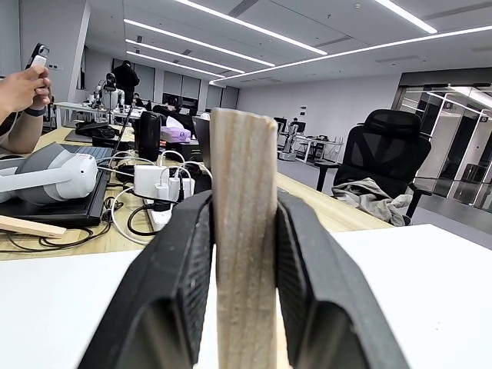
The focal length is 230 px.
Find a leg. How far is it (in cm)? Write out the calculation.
Pixel: (244, 254)
Edges: (215, 239), (274, 239)
Size in pixels = 274 - 215 = 59 px
Physical size ≈ 2.1 cm
Distance from the camera = focal length · physical size / size in pixels = 230 · 2.1 / 59 = 8.2 cm
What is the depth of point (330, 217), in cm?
75.5
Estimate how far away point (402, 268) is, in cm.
49.9
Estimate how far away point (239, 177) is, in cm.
7.9
